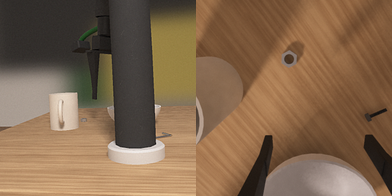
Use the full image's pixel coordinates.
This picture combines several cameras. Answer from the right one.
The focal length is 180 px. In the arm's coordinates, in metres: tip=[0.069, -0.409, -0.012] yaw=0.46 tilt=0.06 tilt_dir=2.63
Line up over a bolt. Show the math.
Bolt: at (373, 115)
Spot straight below the gripper: (313, 113)
Offset right in the image ≈ 0.067 m
Offset up in the image ≈ 0.000 m
Image right, in the arm's axes = (cos(yaw), sin(yaw)) = (cos(0.46), sin(0.46)) = (0.896, 0.444)
Image up, in the arm's axes = (-sin(yaw), cos(yaw)) = (-0.444, 0.896)
Move = offset right × image right + offset up × image up = 0.067 × (0.896, 0.444) + 0.000 × (-0.444, 0.896) = (0.060, 0.030) m
New position = tip + move = (0.069, -0.409) + (0.060, 0.030) = (0.129, -0.379) m
Distance to move = √(0.060² + 0.030²) = 0.067 m
Already lined up (within 0.02 m)? 0.067 ≥ 0.02, so no
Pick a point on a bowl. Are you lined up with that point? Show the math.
Bowl: at (317, 178)
Spot straight below the gripper: (313, 113)
Offset right in the image ≈ 0.005 m
Offset up in the image ≈ -0.089 m
Image right, in the arm's axes = (cos(yaw), sin(yaw)) = (cos(0.46), sin(0.46)) = (0.896, 0.444)
Image up, in the arm's axes = (-sin(yaw), cos(yaw)) = (-0.444, 0.896)
Move = offset right × image right + offset up × image up = 0.005 × (0.896, 0.444) + (-0.089) × (-0.444, 0.896) = (0.044, -0.078) m
New position = tip + move = (0.069, -0.409) + (0.044, -0.078) = (0.113, -0.487) m
Distance to move = √(0.044² + (-0.078)²) = 0.090 m
Lined up (within 0.02 m)? 0.090 ≥ 0.02, so no
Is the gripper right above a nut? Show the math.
Nut: at (285, 62)
Spot straight below the gripper: (313, 113)
Offset right in the image ≈ -0.032 m
Offset up in the image ≈ 0.062 m
Image right, in the arm's axes = (cos(yaw), sin(yaw)) = (cos(0.46), sin(0.46)) = (0.896, 0.444)
Image up, in the arm's axes = (-sin(yaw), cos(yaw)) = (-0.444, 0.896)
Move = offset right × image right + offset up × image up = -0.032 × (0.896, 0.444) + 0.062 × (-0.444, 0.896) = (-0.056, 0.041) m
New position = tip + move = (0.069, -0.409) + (-0.056, 0.041) = (0.013, -0.368) m
Distance to move = √((-0.056)² + 0.041²) = 0.069 m
Lined up (within 0.02 m)? 0.069 ≥ 0.02, so no
